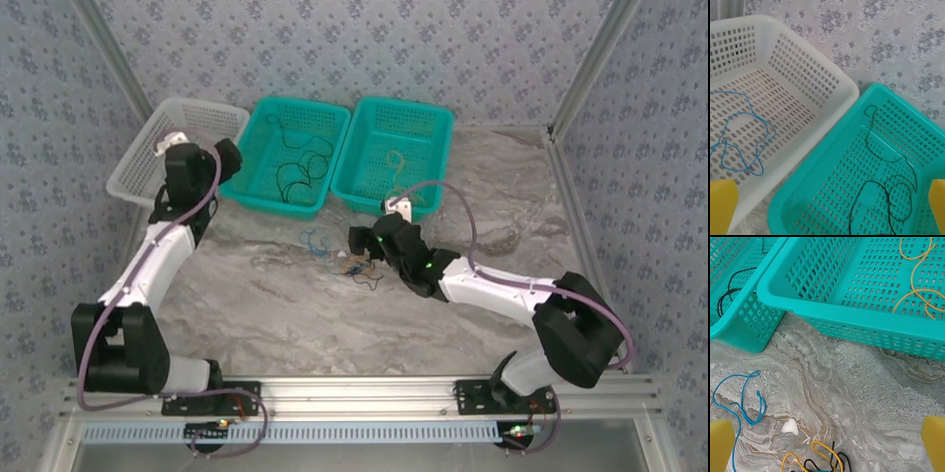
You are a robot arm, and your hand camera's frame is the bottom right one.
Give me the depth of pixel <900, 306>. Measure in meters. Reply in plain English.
In camera coordinates, pixel <900, 306> has a depth of 0.264 m.

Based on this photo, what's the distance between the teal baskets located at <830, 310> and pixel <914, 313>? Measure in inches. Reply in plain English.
The segment joining the teal baskets located at <830, 310> and pixel <914, 313> has a length of 5.8 in.

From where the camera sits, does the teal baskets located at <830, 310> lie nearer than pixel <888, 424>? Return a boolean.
True

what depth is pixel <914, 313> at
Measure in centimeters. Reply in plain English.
From the viewpoint of this photo, pixel <914, 313> is 25.2 cm away.

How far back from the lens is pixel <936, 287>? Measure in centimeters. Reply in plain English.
The distance from the camera to pixel <936, 287> is 26.3 cm.

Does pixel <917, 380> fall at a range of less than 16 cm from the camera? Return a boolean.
False

